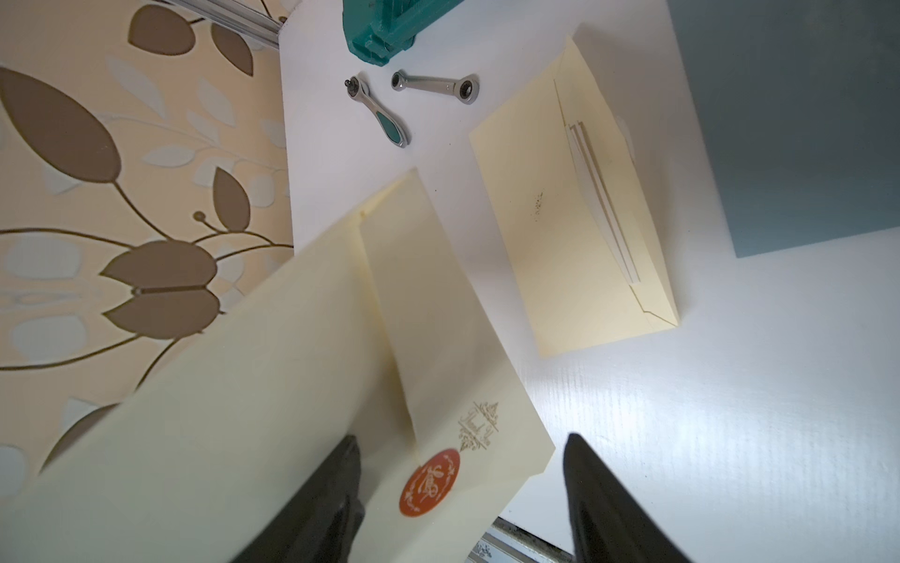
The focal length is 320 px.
Prompt: Calculate the end-effector-frame translation, excluding approach, that aligns the gripper with the orange seal @ (x=430, y=482). Give it in centimetres.
Response: Move 1.1 centimetres to the left and 3.3 centimetres down to align with the orange seal @ (x=430, y=482).

Prompt: Relative to the gripper, where exactly is the cream envelope @ (x=219, y=414): left/right, above/below, ahead/behind? Give it in centimetres.
Response: The fingertips need to go 6.0 centimetres to the left, 2.4 centimetres up and 0.7 centimetres back.

Prompt: How far forward is the orange seal @ (x=430, y=482), measured from the fingertips along where the gripper points? Give it in centimetres.
Response: 1.3 centimetres forward.

Prompt: you're the gripper. is the gold script @ (x=479, y=427) less than 2 centimetres from your fingertips?
Response: no

